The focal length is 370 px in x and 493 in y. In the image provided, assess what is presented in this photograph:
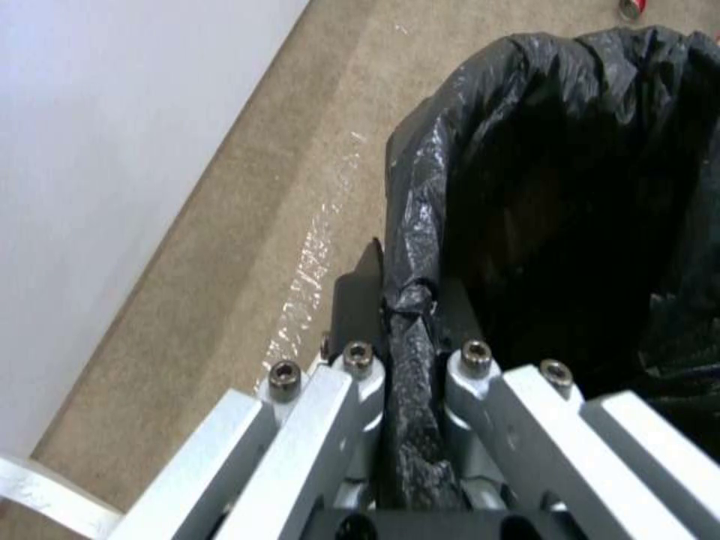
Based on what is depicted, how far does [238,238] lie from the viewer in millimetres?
606

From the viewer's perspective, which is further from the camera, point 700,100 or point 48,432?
point 48,432

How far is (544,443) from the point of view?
7.0cm

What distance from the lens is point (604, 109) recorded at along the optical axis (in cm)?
14.6

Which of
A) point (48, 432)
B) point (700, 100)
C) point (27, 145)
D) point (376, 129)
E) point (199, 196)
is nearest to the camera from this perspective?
point (700, 100)

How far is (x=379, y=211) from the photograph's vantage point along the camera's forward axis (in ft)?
2.144

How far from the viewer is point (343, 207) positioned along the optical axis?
2.117 ft

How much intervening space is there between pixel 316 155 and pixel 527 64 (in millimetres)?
579

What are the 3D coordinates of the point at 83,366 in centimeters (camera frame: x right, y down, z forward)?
(-36.4, 9.7, 48.1)

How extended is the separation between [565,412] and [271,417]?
2.48 inches

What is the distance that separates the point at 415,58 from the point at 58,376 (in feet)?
2.535

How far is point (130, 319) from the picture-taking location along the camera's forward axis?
0.532 metres

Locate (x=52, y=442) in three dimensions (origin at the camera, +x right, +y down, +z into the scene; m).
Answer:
(-0.392, 0.166, 0.464)

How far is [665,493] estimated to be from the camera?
0.210ft

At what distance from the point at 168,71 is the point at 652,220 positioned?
54.7 centimetres

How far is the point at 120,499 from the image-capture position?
0.448m

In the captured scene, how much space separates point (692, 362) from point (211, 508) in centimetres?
20.2

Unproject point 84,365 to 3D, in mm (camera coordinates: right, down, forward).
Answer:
(-363, 96, 481)

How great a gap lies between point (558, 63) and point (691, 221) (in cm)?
8.1

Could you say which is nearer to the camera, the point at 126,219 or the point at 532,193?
the point at 532,193

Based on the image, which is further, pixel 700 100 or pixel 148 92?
pixel 148 92

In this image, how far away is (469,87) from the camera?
5.14 inches

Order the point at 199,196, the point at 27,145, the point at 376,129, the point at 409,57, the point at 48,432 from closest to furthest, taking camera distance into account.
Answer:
the point at 27,145, the point at 48,432, the point at 199,196, the point at 376,129, the point at 409,57
